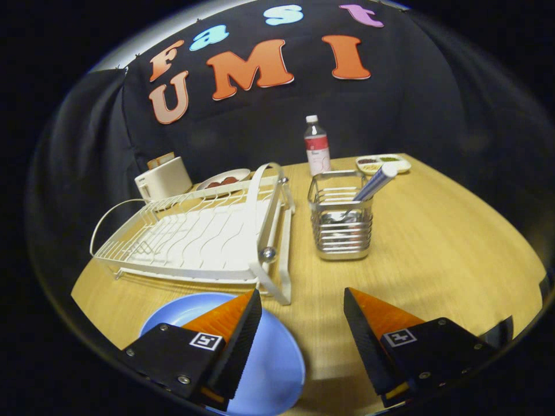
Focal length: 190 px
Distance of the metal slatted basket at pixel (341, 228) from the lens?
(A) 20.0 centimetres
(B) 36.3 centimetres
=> A
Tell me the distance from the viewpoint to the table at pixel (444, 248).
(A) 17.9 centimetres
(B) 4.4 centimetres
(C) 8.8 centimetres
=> A
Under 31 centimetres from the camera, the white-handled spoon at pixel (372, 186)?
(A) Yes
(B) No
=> A
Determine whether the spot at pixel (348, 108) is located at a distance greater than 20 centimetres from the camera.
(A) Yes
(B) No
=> A
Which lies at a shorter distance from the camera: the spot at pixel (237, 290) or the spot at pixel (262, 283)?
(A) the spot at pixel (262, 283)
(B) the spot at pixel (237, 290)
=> A
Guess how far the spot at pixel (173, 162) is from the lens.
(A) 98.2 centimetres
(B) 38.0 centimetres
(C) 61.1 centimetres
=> C
